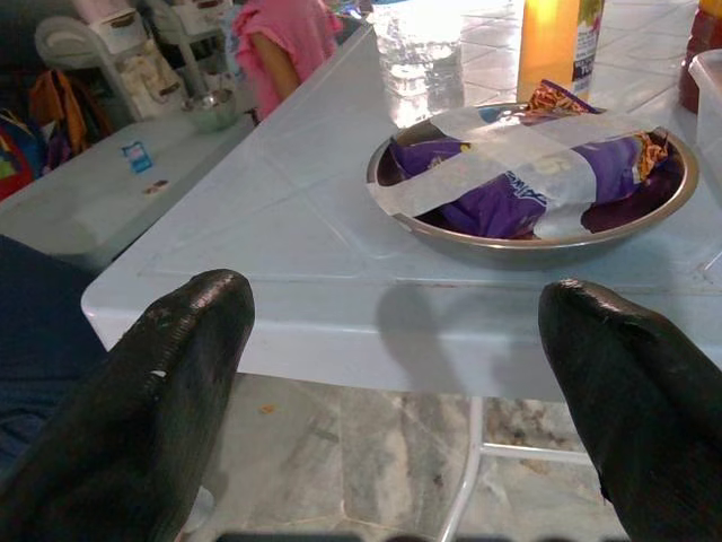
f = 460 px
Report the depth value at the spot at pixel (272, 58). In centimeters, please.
About 98.1 cm from the camera.
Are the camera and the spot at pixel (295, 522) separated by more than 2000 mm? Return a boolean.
false
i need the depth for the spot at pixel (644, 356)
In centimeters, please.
Roughly 6.5 cm from the viewpoint.
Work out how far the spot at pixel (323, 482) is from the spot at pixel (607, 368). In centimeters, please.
My estimate is 91.8 cm.
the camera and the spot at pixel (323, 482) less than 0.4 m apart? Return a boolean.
false
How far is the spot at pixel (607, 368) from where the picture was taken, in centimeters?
7.4 cm from the camera.
